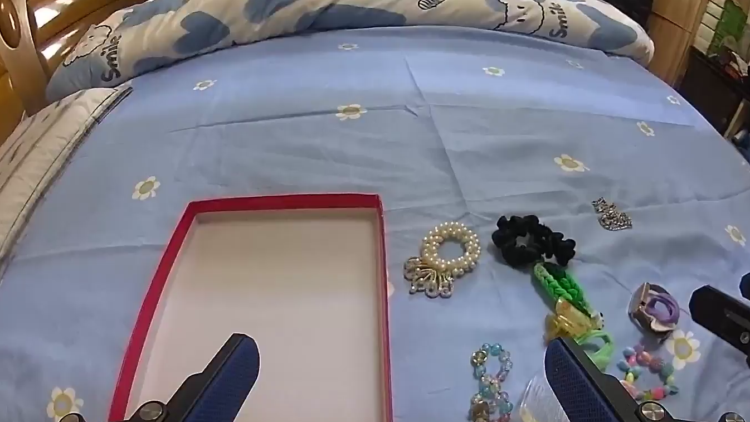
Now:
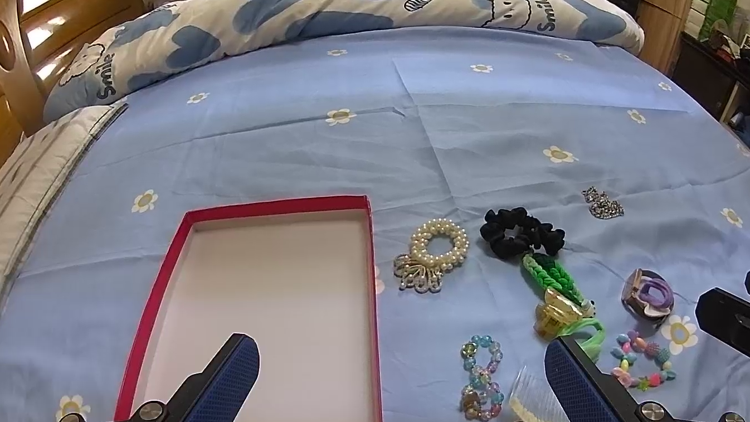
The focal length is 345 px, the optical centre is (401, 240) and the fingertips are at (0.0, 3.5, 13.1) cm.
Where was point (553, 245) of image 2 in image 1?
[563, 255]
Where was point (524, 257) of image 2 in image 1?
[535, 265]
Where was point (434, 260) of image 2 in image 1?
[446, 265]
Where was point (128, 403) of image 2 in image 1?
[124, 399]
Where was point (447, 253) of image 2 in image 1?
[458, 258]
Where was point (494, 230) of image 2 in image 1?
[506, 237]
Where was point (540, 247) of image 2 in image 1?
[552, 256]
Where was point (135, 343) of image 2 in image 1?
[133, 336]
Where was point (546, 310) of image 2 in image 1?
[557, 320]
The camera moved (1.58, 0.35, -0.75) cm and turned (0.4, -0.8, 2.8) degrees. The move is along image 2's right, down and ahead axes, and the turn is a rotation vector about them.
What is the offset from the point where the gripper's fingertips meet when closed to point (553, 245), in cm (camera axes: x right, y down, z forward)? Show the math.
In image 1: (563, 255)
Lens distortion: too large to triangulate
Depth ≈ 31.8 cm
Right of the camera ≈ 15.0 cm
Down from the camera ≈ 0.5 cm
From the fingertips = (right, down, depth) - fingertips = (15.0, 0.5, 31.8) - (0.0, 3.5, 13.1) = (15.0, -3.0, 18.7) cm
Would closing now pinch that exact spot? no
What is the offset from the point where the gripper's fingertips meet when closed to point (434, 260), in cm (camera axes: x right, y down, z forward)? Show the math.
In image 1: (446, 265)
Lens distortion: small
Without the rotation = (446, 265) rotated by (-0.4, 0.8, -2.8) degrees = (452, 265)
Shift in x = 452 - 434 = 18 px
Pixels from centre = 452 - 401 = 51 px
Depth = (focal length · move right - pixels from centre · move ahead) / shift = (345 · 1.58 - 51 · (-0.75)) / 18 = (545.1 - (-38.25)) / 18 = 583.35 / 18 = 32.4 cm
Right of the camera = (x - centre x) · depth / focal length = (434 - 401) · 32.4 / 345 = 3.1 cm
Down from the camera = (y - centre y) · depth / focal length = (260 - 240) · 32.4 / 345 = 1.9 cm
From the fingertips = (right, down, depth) - fingertips = (3.1, 1.9, 32.4) - (0.0, 3.5, 13.1) = (3.1, -1.6, 19.3) cm
Would closing now pinch that exact spot? no
